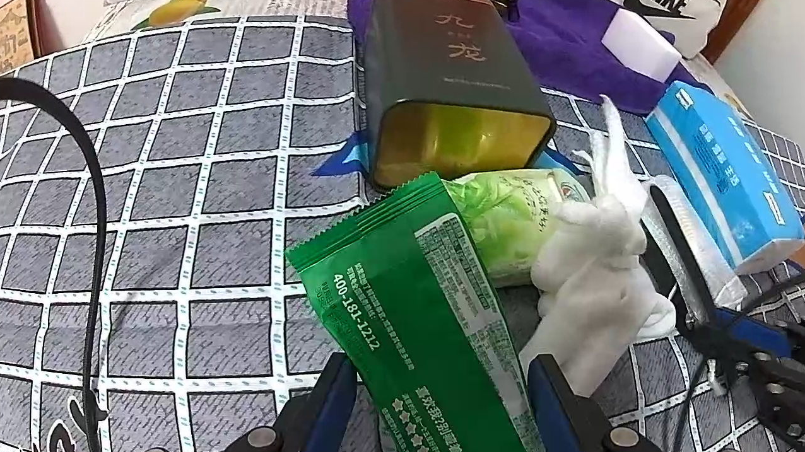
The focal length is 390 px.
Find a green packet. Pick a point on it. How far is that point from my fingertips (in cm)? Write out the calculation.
Where the fingertips would meet: pixel (440, 364), depth ≈ 13.1 cm
Green packet: pixel (422, 348), depth ≈ 10.8 cm
Ahead = object depth − fingertip depth = 10.8 − 13.1 = -2.3 cm
Right of the fingertips ≈ -0.5 cm
Down from the fingertips ≈ -1.1 cm
Total distance = √(ahead² + right² + down²) = √((-2.3)² + (-0.5)² + (-1.1)²) = 2.6 cm
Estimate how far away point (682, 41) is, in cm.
43.4
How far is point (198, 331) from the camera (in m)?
0.133
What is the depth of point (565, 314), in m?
0.148
